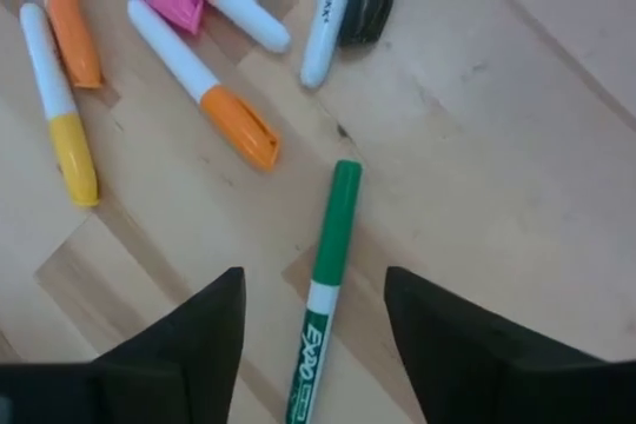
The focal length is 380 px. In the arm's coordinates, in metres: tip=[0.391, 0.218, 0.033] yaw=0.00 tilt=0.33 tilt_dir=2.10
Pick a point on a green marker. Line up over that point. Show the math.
Green marker: at (326, 277)
Where the gripper would land: (323, 256)
Error right in the image ≈ 0.002 m
Error up in the image ≈ -0.008 m
Image right, in the arm's axes = (cos(yaw), sin(yaw)) = (cos(0.00), sin(0.00)) = (1.000, 0.000)
Image up, in the arm's axes = (-sin(yaw), cos(yaw)) = (0.000, 1.000)
Move = error right × image right + error up × image up = 0.002 × (1.000, 0.000) + (-0.008) × (0.000, 1.000) = (0.002, -0.008) m
New position = tip + move = (0.391, 0.218) + (0.002, -0.008) = (0.393, 0.210) m
Length of the move = √(0.002² + (-0.008)²) = 0.008 m
Already lined up (within 0.02 m)? 0.008 < 0.02, so yes
